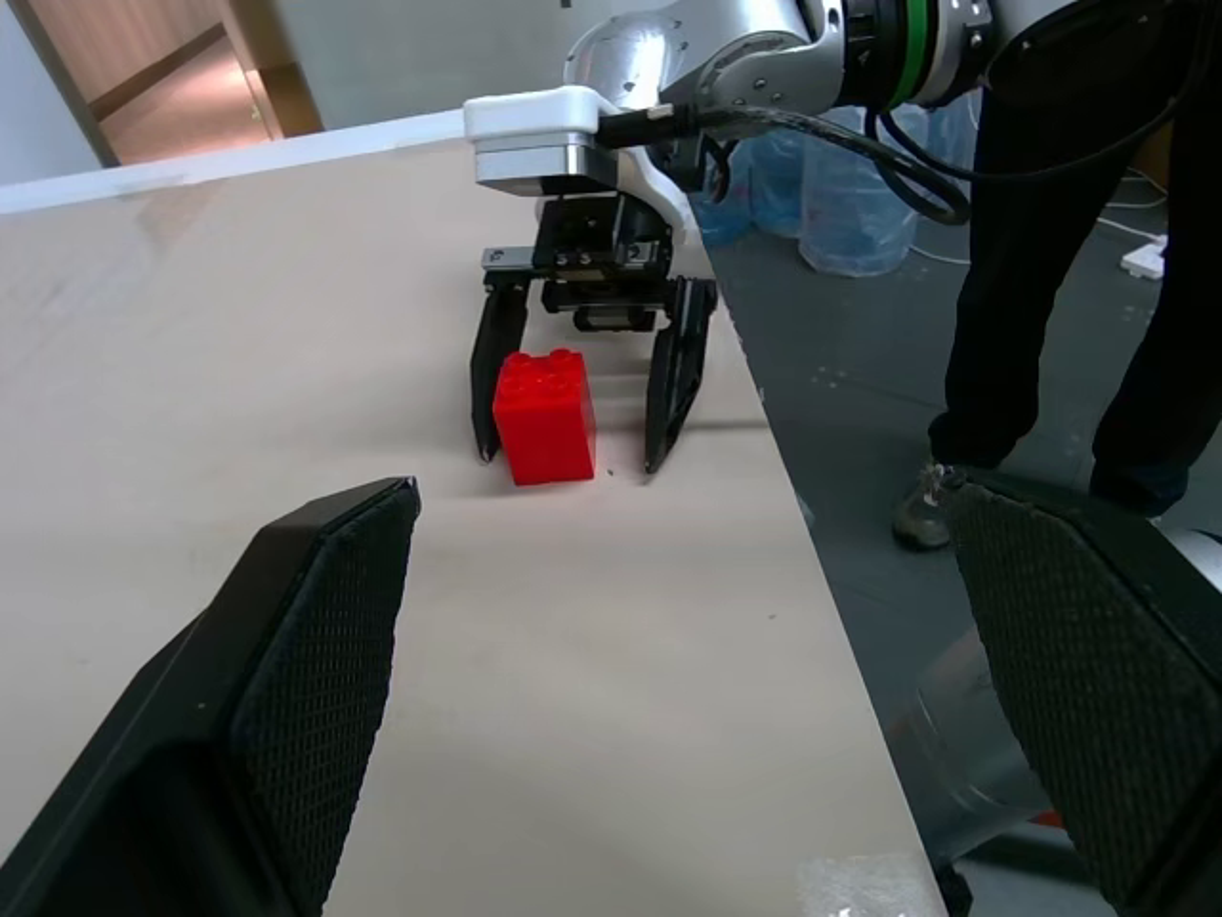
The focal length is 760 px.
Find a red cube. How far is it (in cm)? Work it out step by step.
Position in the image: (541, 405)
Endpoints: (538, 357), (549, 481)
Size in the image = √((549 - 538)² + (481 - 357)²) = 124 px
True size ≈ 4.6 cm
Distance from the camera = focal length · true size / size in the image = 760 · 4.6 / 124 = 28.2 cm
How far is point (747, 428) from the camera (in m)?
0.291
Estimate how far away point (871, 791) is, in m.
0.184
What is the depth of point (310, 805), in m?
0.067
